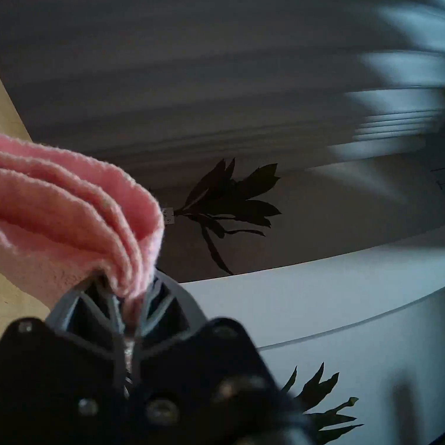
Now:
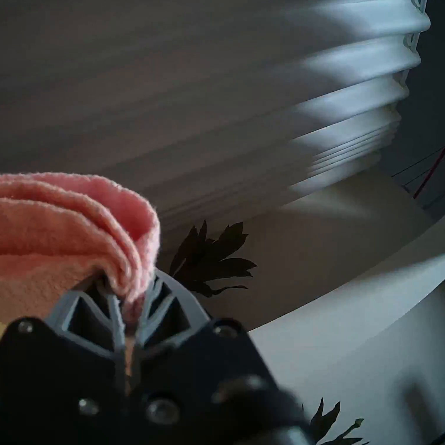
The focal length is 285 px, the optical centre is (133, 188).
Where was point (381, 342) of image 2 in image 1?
[383, 328]
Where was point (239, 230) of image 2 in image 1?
[271, 172]
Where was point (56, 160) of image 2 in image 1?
[92, 41]
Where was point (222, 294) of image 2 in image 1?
[236, 235]
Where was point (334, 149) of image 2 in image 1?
[379, 117]
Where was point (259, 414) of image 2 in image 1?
on the gripper
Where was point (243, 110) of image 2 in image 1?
[308, 37]
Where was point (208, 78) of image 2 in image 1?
out of view
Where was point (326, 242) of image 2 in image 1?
[351, 214]
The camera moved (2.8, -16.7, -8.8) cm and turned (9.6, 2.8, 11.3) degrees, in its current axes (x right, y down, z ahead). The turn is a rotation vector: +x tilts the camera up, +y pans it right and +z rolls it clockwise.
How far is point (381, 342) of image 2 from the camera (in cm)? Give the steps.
Match in image 1: (383, 328)
Lens distortion: too large to triangulate
Depth ≈ 121.7 cm
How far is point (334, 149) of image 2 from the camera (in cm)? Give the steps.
Match in image 1: (379, 117)
Lens distortion: too large to triangulate
Depth ≈ 151.6 cm
